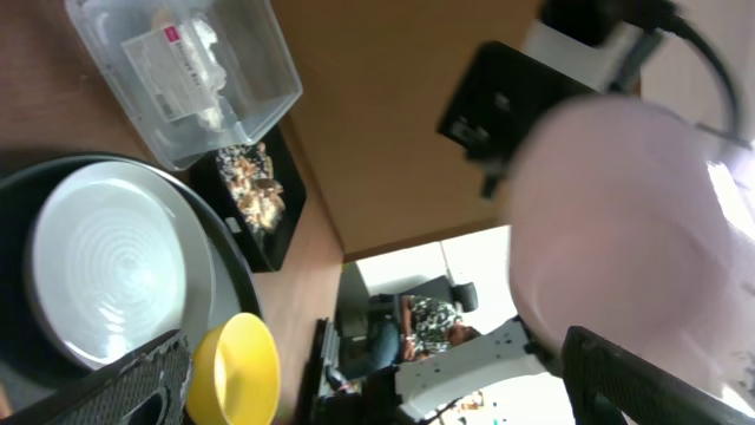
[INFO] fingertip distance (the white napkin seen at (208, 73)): 36.7 cm
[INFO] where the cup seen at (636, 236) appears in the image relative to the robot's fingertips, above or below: above
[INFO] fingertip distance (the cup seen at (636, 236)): 8.4 cm
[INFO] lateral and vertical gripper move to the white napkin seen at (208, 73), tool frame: left: 16.7 cm, up: 3.1 cm
